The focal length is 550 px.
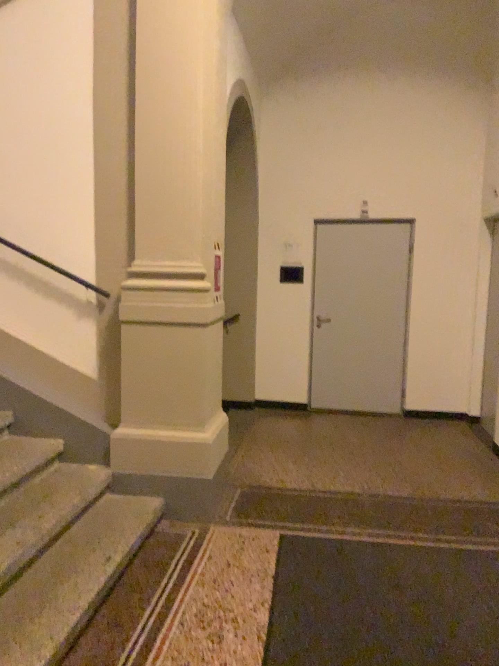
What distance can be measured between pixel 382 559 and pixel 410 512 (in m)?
0.65

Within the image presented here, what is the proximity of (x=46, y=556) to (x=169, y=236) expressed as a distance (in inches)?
69.8

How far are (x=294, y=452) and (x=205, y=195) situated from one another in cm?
219

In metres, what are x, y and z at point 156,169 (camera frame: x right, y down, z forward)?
(-0.54, -0.91, 3.21)

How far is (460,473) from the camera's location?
161 inches

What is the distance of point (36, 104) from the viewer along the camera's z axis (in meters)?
3.38

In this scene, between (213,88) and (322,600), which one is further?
(213,88)

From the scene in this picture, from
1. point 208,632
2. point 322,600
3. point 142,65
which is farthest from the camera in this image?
point 142,65

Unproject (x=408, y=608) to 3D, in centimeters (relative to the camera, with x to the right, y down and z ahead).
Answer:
(70, 124, 243)

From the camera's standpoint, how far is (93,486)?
3137mm

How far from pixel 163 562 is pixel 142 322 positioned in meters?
1.30

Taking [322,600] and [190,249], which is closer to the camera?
[322,600]

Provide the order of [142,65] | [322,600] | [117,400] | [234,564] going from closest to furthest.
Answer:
[322,600], [234,564], [142,65], [117,400]

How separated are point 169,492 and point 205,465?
0.26 meters

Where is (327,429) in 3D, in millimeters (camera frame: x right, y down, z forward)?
(702, 919, 4918)

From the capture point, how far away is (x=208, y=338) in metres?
3.19

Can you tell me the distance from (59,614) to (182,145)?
241 centimetres

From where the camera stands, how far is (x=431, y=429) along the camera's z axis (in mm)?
4941

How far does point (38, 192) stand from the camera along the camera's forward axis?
343 cm

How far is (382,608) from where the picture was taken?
242cm

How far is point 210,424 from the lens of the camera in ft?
10.6

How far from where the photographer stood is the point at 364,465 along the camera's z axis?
13.7 feet
